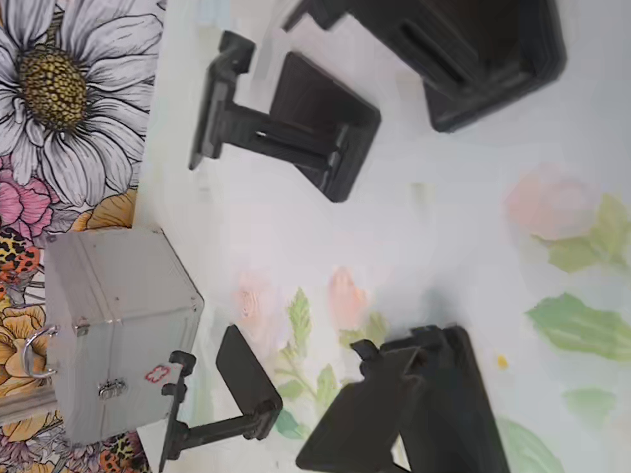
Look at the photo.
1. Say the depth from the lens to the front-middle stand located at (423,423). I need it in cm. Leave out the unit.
29.6
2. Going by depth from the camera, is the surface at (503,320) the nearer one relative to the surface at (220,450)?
yep
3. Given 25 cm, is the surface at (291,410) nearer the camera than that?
nope
